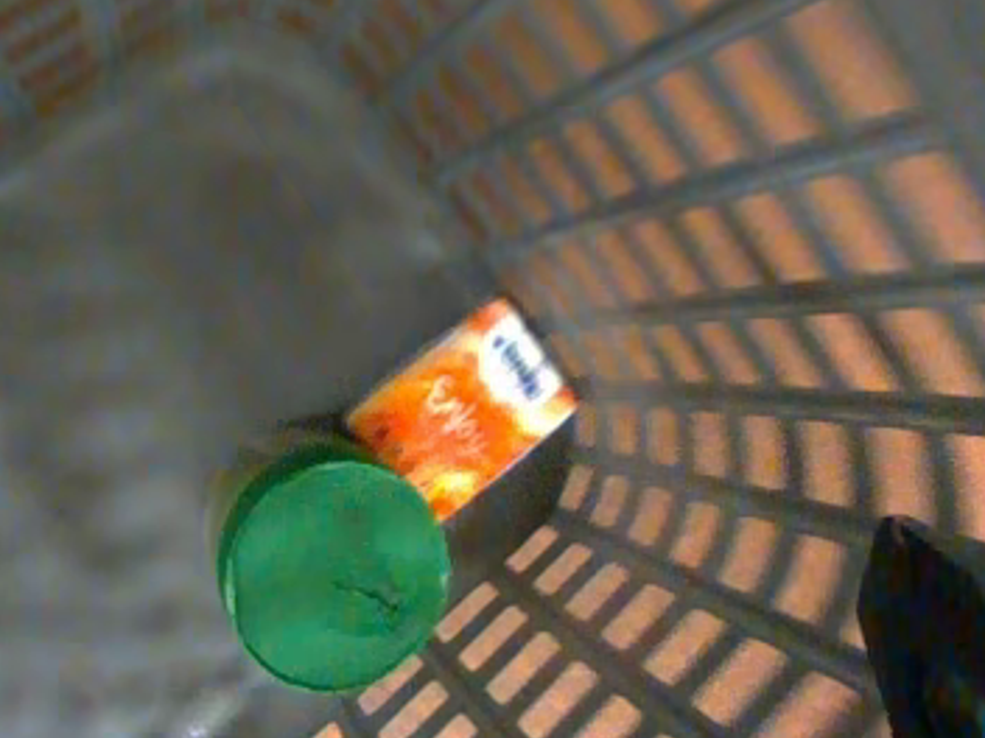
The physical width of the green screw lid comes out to 62 mm.
